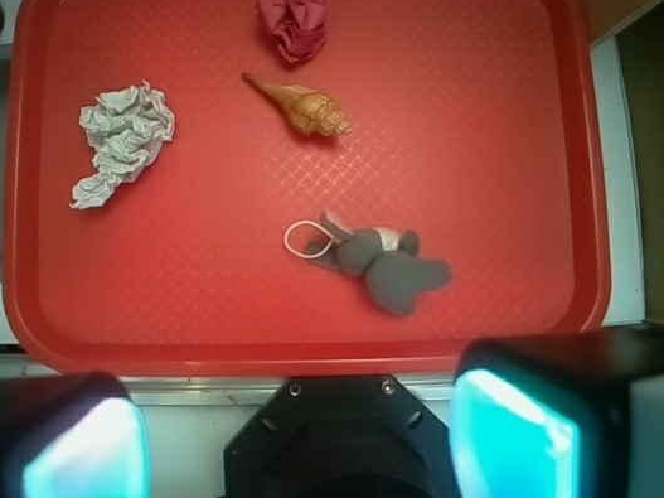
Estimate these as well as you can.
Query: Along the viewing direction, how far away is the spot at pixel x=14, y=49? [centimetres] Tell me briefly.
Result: Looks like 24.9 cm.
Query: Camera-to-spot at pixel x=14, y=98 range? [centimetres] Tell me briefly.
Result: Roughly 24.7 cm from the viewpoint.
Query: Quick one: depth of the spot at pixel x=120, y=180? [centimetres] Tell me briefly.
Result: About 24.4 cm from the camera.
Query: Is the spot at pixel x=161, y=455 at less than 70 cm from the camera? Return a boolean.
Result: true
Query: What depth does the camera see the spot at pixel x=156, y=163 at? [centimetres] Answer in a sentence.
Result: That's 26.8 cm.
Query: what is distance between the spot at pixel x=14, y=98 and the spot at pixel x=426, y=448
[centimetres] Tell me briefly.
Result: 34.8 cm
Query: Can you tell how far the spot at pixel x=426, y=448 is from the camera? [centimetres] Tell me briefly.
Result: About 25.8 cm.
